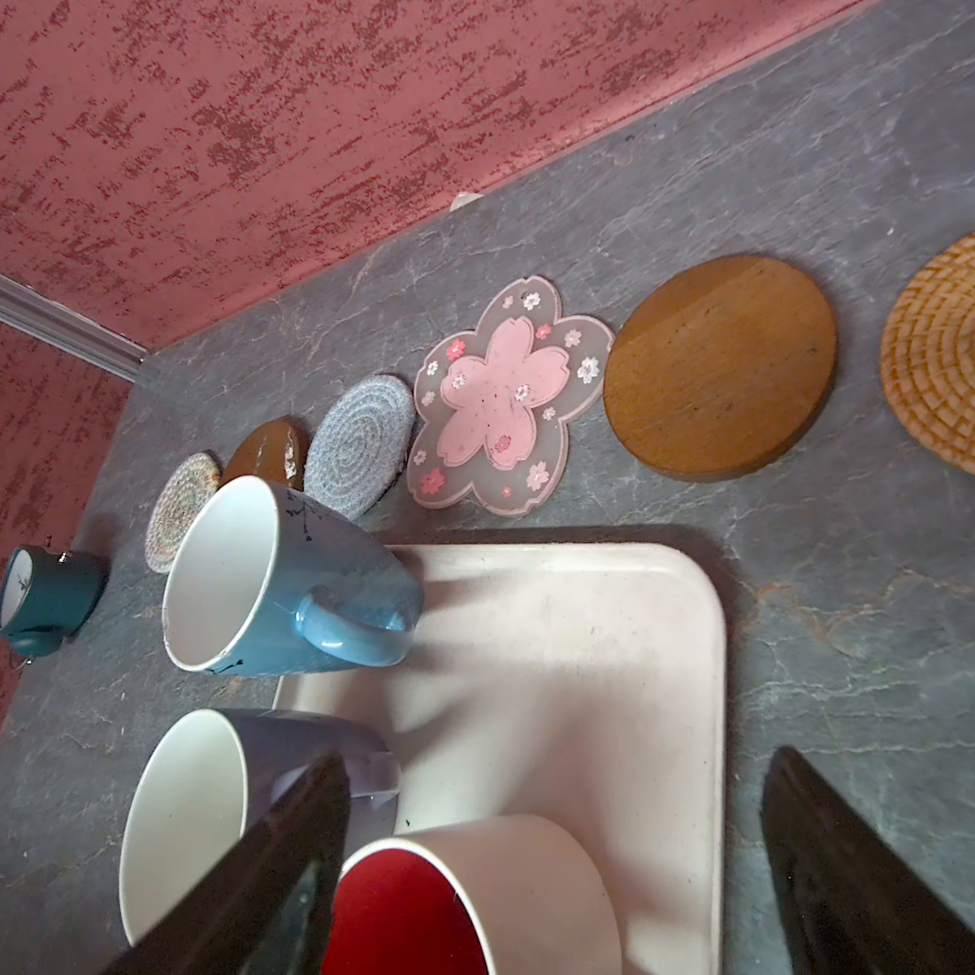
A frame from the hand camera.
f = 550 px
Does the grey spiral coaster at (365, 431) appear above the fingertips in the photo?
Yes.
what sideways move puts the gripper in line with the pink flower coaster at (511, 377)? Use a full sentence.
The side-to-side move that centers the gripper on the pink flower coaster at (511, 377) is 2.5 centimeters to the left.
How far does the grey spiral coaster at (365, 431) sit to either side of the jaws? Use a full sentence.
Measured sideways from the fingers, the position of the grey spiral coaster at (365, 431) is 13.4 centimeters to the left.
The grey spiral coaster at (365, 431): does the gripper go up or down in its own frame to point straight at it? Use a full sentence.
In gripper coordinates, the vertical direction toward the grey spiral coaster at (365, 431) is down.
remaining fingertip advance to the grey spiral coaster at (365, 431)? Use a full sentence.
Along where the gripper points, the separation between its tips and the grey spiral coaster at (365, 431) is 30.2 centimeters.
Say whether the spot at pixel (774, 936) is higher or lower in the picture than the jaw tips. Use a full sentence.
The spot at pixel (774, 936) is lower in the picture.
